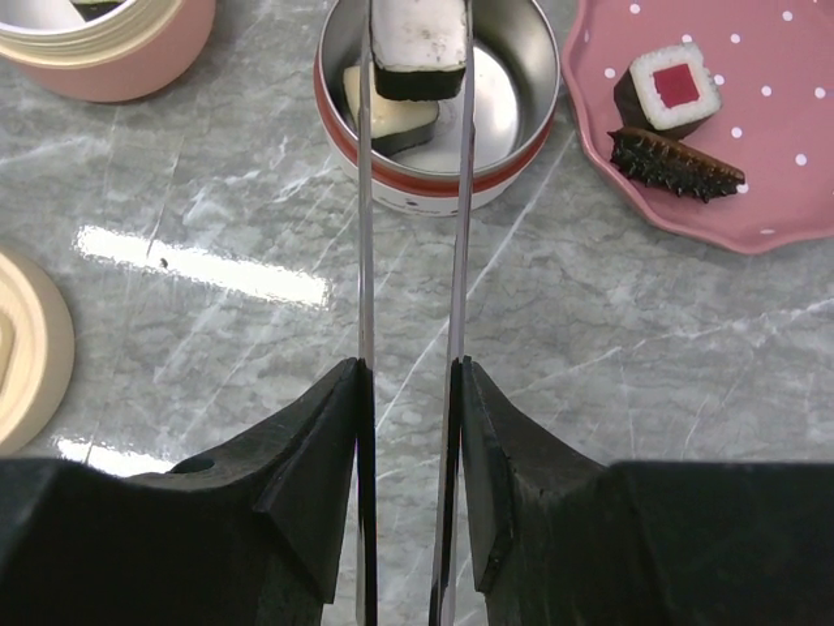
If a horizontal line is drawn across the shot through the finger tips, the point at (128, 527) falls below it.
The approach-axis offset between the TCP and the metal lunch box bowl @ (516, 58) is 0.191 meters.
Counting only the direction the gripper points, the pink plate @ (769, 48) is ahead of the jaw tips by 0.228 meters.
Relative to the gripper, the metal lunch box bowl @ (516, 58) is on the right.
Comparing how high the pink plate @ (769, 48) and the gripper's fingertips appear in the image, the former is higher.
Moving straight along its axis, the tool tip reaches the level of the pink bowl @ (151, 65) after 0.167 meters.
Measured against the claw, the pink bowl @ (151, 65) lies left.
